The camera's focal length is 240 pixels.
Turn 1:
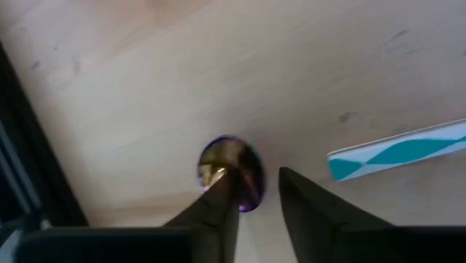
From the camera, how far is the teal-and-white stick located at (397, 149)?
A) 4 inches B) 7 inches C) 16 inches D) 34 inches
A
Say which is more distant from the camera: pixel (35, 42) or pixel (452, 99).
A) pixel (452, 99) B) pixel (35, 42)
B
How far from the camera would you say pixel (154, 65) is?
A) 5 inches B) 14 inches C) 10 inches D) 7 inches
A
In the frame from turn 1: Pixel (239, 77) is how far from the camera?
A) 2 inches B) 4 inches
B
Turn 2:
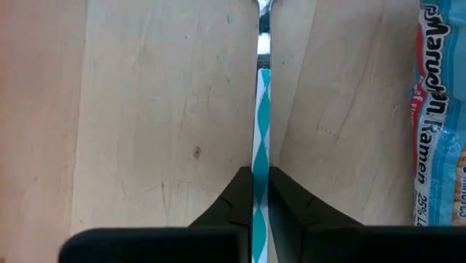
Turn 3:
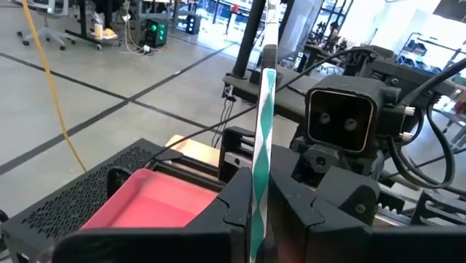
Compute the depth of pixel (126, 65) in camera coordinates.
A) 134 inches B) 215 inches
A
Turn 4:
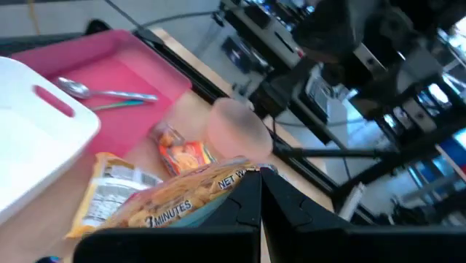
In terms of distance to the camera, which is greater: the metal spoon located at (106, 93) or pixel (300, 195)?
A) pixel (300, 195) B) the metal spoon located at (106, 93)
B
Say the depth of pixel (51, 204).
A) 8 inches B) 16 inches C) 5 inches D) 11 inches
D
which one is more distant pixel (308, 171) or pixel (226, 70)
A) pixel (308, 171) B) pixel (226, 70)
B
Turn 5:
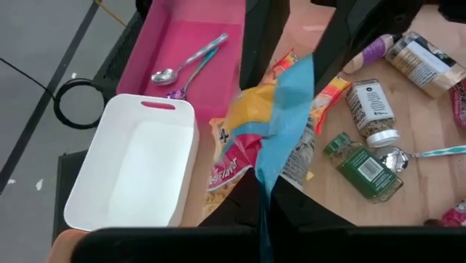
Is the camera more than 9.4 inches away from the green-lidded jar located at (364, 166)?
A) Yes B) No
A
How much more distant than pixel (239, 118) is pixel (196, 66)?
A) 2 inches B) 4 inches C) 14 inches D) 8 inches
C
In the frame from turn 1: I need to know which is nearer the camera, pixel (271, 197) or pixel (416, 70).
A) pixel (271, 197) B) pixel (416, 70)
B
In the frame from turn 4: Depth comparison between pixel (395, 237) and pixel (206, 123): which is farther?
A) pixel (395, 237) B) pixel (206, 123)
B
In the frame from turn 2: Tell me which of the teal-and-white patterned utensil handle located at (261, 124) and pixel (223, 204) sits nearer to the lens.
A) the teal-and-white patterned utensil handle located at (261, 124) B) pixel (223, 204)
B
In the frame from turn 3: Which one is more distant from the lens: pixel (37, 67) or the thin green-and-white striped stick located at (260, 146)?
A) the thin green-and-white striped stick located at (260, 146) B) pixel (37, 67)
B
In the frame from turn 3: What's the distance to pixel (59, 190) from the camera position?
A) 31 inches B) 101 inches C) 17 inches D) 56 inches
A
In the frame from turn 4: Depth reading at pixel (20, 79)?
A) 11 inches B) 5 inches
A
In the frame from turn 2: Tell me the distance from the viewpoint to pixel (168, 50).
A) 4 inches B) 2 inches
A
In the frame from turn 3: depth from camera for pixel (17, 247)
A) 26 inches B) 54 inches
A
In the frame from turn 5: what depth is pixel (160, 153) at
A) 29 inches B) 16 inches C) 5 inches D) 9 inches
B
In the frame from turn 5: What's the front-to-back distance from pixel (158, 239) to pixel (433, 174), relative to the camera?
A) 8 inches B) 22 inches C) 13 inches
C
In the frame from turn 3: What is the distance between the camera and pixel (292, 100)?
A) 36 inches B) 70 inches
A
